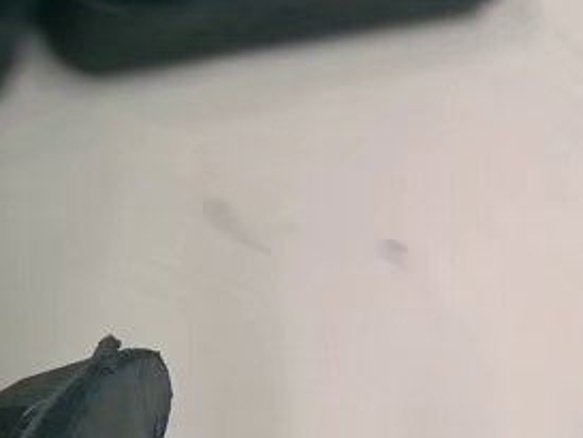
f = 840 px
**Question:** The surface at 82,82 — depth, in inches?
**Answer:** 9.6 inches

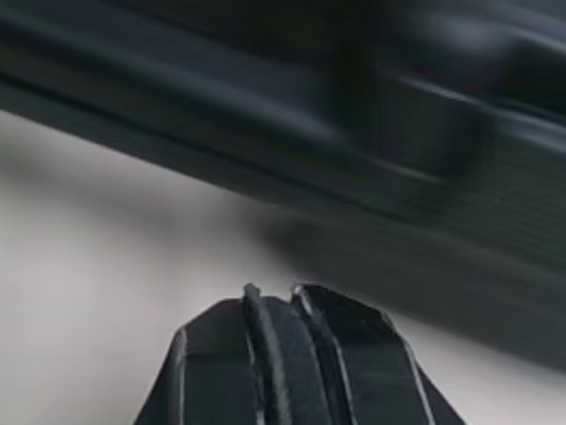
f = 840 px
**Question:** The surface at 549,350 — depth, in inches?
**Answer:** 5.0 inches

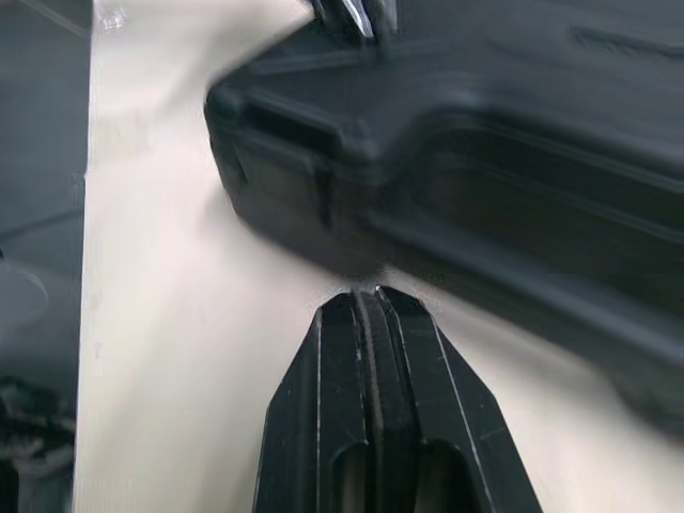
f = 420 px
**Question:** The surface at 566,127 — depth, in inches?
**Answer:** 4.3 inches

